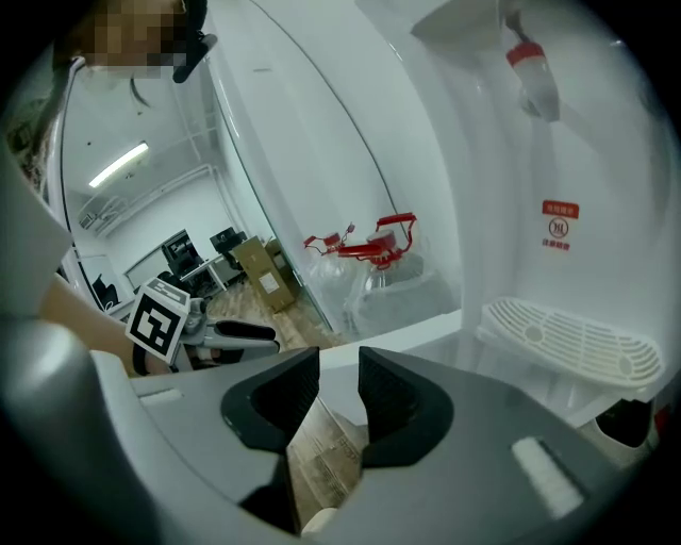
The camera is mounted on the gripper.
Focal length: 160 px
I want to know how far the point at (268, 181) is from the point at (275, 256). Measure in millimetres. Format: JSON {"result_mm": 1554}
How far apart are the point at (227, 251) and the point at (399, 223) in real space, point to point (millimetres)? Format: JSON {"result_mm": 3621}
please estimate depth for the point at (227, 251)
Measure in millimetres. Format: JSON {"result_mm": 2950}
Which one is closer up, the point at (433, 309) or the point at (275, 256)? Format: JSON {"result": "point at (433, 309)"}
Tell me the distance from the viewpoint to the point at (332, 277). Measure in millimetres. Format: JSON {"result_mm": 552}
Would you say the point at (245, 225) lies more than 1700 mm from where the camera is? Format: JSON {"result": true}
